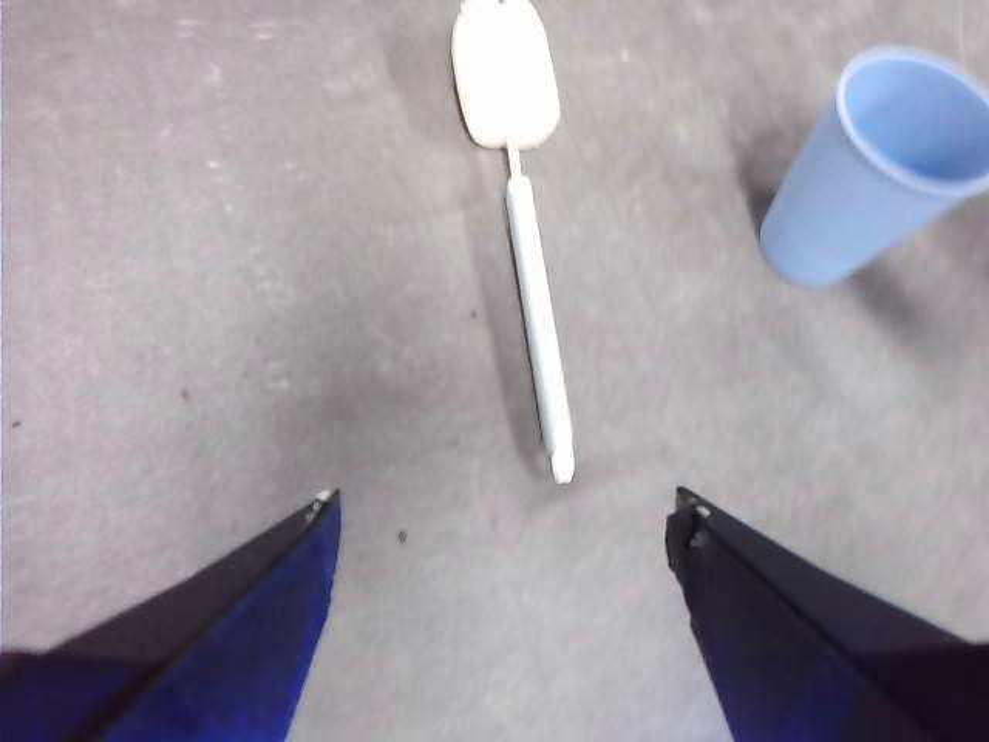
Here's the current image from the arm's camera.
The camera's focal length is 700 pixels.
The cup would fall on which page of a book spread, right or left, if the image is printed mirrored?
left
If a tool sweeps the handle rightward in the camera image, does the handle get closer to the cup?
yes
